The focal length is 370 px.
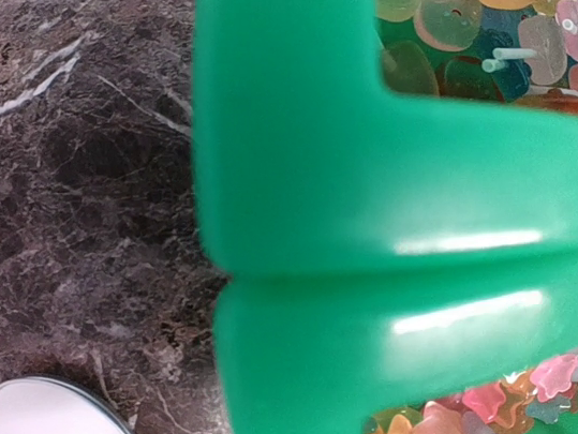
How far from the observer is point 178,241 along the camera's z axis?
0.472 feet

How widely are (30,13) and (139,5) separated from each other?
0.191 ft

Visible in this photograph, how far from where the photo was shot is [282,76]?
0.036 meters

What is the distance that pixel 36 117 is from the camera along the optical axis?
0.430 ft

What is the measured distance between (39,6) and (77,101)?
60 mm

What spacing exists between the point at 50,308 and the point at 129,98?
3.78 inches

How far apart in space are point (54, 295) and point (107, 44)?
0.111 m

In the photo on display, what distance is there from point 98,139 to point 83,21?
5.9 cm

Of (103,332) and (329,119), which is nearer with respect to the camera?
(329,119)

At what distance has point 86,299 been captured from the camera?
0.135 metres

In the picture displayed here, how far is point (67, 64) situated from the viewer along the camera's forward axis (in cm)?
13.4

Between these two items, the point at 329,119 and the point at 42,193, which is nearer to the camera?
the point at 329,119

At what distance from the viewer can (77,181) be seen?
135mm

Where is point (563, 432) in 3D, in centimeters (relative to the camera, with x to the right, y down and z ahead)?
(11.7, 9.4, 10.8)

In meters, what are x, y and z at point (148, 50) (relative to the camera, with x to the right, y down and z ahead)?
(-0.062, -0.072, 0.141)

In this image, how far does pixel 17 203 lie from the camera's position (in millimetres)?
129

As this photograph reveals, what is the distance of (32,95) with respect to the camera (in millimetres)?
130

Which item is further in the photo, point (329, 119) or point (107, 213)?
point (107, 213)

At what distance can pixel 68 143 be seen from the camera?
13.4 cm

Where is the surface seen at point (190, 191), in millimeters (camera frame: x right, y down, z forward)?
(-40, -10, 145)

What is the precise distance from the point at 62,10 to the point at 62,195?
89 mm
